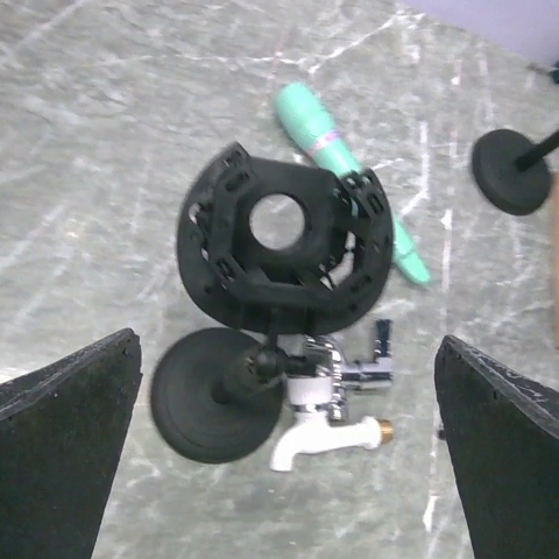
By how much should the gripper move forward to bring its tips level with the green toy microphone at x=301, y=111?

Along the tool axis, the green toy microphone at x=301, y=111 sits beyond the tool tip by 35.3 centimeters.

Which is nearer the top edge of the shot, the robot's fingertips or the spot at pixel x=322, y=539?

The robot's fingertips are closer to the top edge than the spot at pixel x=322, y=539.

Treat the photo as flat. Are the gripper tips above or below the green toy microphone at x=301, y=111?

The gripper tips appear below the green toy microphone at x=301, y=111 in the photo.

